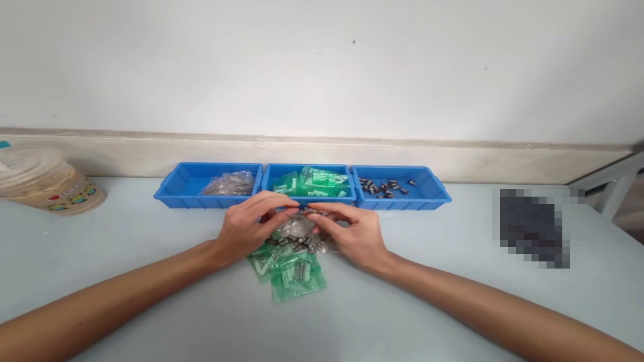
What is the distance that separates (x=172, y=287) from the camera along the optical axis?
239 millimetres

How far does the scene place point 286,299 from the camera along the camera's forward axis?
0.852 feet

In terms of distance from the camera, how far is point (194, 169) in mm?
354

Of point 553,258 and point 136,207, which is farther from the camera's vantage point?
point 136,207

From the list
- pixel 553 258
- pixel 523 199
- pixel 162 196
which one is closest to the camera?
pixel 162 196

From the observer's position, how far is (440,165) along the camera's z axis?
1.323ft

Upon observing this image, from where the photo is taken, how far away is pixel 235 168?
36.5 centimetres

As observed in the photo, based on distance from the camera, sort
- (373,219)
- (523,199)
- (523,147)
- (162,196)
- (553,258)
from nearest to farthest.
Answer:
(373,219) < (162,196) < (553,258) < (523,147) < (523,199)

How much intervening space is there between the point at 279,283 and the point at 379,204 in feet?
0.679

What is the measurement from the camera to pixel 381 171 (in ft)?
1.295

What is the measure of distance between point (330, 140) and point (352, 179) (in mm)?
95

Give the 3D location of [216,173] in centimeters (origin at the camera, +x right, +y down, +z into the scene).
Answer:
(-19.4, -2.0, 36.8)

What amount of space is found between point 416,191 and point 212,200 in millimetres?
360

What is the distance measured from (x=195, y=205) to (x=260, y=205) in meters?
0.158

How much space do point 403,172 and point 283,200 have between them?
257mm

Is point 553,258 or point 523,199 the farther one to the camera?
point 523,199

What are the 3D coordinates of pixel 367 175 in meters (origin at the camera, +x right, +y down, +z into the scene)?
(0.088, -0.017, 0.403)

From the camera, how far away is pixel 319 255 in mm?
304

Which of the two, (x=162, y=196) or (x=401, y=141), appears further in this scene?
(x=401, y=141)

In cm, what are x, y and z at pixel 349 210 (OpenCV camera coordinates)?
(3.3, 4.6, 26.3)

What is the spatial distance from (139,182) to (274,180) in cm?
26.0

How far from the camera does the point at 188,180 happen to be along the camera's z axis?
35.5 cm

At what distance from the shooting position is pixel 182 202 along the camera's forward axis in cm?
31.3
